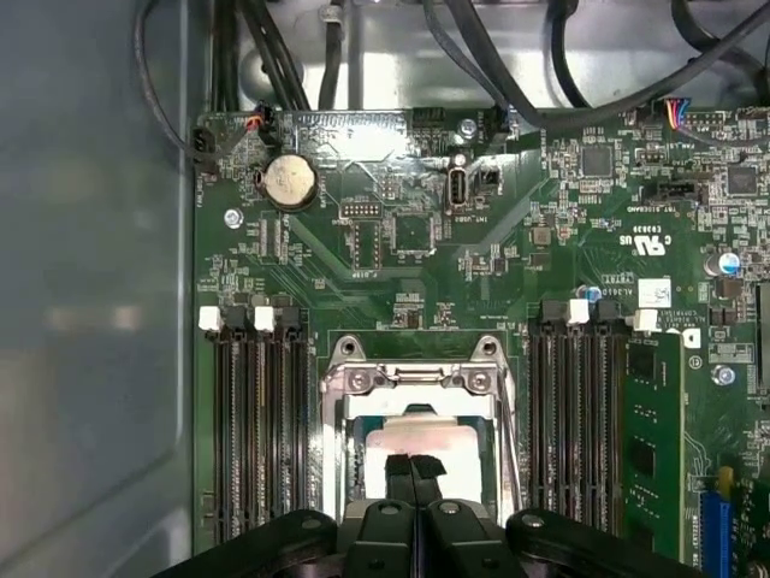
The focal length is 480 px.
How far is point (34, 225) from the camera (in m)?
0.11
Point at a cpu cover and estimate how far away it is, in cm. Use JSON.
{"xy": [415, 381], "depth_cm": 18.5}
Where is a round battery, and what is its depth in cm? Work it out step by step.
Position in the image: (290, 181)
Opposite edges: (271, 162), (310, 202)
Apparent size = sqrt((310 - 271)^2 + (202 - 162)^2) = 56 px
True size ≈ 2.2 cm
Distance = focal length * true size / apparent size = 480 * 2.2 / 56 = 18.9 cm
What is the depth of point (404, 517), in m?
0.11
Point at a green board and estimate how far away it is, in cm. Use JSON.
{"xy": [397, 258], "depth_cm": 19.1}
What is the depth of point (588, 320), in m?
0.18
